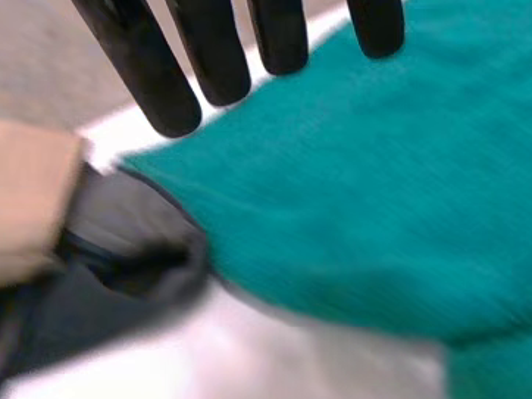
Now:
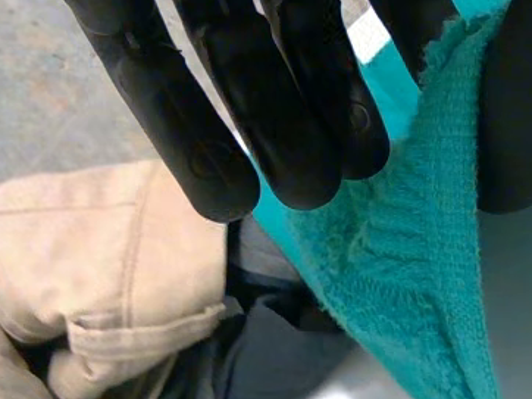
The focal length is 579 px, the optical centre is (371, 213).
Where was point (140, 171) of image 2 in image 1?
[1, 128]
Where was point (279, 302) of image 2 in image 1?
[99, 267]
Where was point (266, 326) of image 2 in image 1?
[81, 284]
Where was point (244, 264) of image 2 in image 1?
[75, 229]
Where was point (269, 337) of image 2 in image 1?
[81, 293]
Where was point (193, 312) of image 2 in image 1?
[16, 255]
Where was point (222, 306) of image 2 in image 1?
[45, 259]
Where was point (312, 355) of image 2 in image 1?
[110, 311]
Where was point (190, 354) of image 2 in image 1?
[3, 294]
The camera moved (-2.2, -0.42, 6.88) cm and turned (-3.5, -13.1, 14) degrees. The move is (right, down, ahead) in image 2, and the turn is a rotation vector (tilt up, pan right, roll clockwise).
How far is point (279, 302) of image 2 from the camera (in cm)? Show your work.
Match in image 1: (99, 267)
Lens distortion: small
Without the rotation = (99, 267) rotated by (3.5, 13.1, -14) degrees = (262, 273)
Disparity in y = 273 - 302 = -29 px
Pixels from centre = 273 - 213 = 60 px
Depth = (focal length * move down - pixels from centre * move ahead) / disparity = (579 * (-0.42) - 60 * 6.88) / (-29) = (-243.18 - 412.8) / (-29) = -655.98 / (-29) = 22.6 cm
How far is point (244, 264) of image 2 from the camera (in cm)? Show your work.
Match in image 1: (75, 229)
Lens distortion: small
Without the rotation = (75, 229) rotated by (3.5, 13.1, -14) degrees = (234, 244)
Disparity in y = 244 - 264 = -20 px
Pixels from centre = 244 - 213 = 31 px
Depth = (focal length * move down - pixels from centre * move ahead) / disparity = (579 * (-0.42) - 31 * 6.88) / (-20) = (-243.18 - 213.28) / (-20) = -456.46 / (-20) = 22.8 cm
